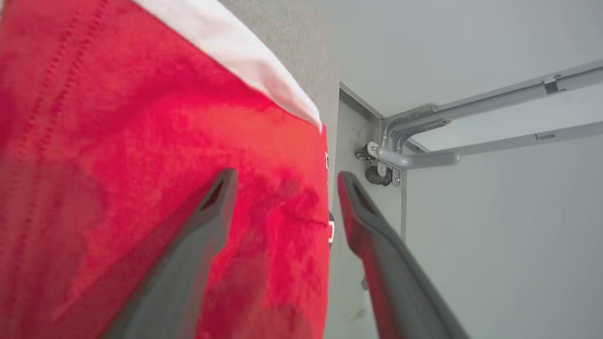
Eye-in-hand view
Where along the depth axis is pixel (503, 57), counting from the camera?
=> 24.6 inches
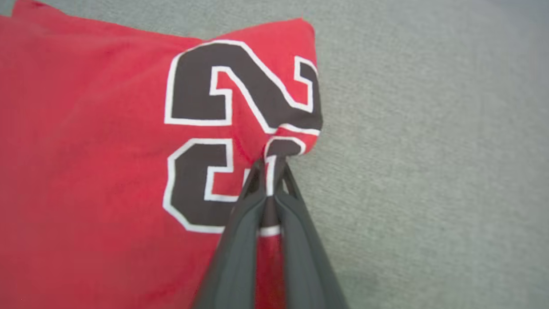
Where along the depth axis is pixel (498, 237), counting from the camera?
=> 5.5 inches
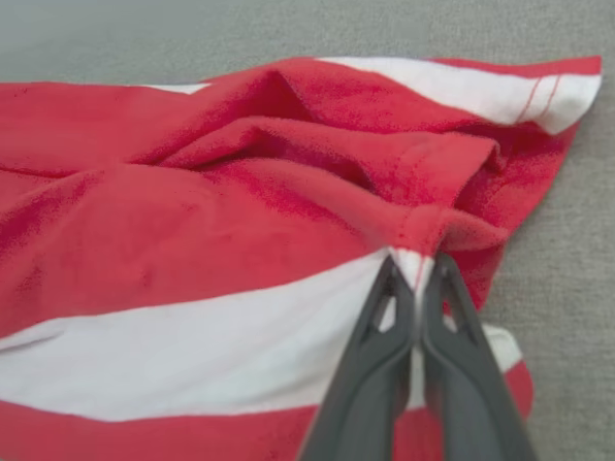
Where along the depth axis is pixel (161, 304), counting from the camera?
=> 6.5 inches
